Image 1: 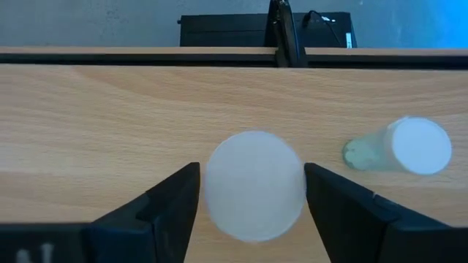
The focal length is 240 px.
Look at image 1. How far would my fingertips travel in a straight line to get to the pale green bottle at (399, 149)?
The fingertips are 6.6 centimeters from the pale green bottle at (399, 149).
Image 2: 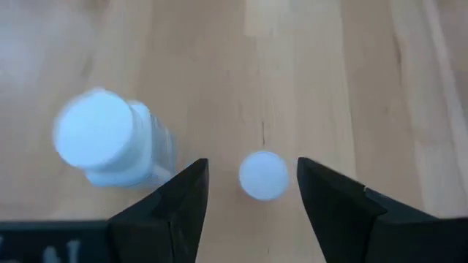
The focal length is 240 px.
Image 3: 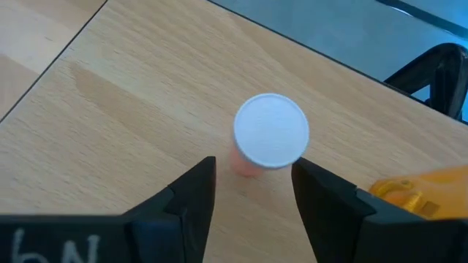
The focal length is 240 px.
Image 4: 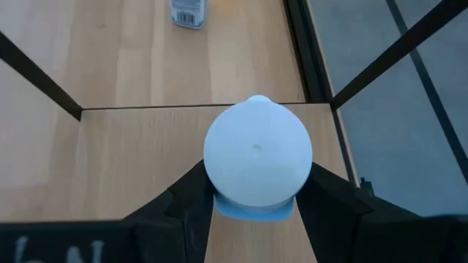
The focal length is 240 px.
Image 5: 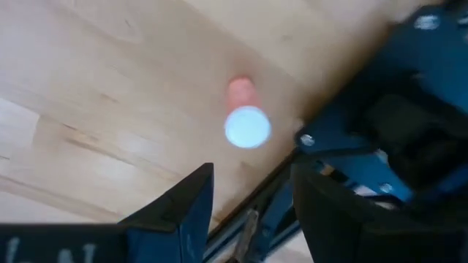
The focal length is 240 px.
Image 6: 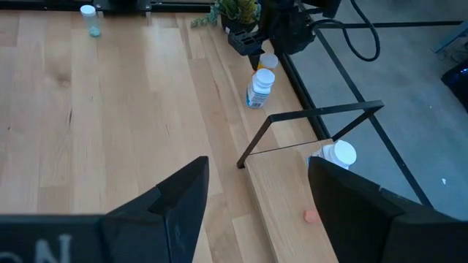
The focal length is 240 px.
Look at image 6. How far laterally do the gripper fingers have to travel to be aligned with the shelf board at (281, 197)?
Approximately 7.1 centimeters right.
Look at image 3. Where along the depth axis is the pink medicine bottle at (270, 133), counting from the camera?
Roughly 8.1 centimeters.
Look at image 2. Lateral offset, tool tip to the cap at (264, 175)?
Looks like 0.5 centimeters right.
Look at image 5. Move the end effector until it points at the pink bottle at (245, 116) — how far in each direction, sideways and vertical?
Approximately 0.4 centimeters left and 1.6 centimeters up.
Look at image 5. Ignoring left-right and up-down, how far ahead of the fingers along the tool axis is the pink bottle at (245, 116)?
About 3.2 centimeters.
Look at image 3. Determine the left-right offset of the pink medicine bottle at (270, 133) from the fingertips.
Looks like 0.2 centimeters right.
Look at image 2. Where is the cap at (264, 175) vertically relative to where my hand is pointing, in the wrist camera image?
Roughly 1.1 centimeters down.
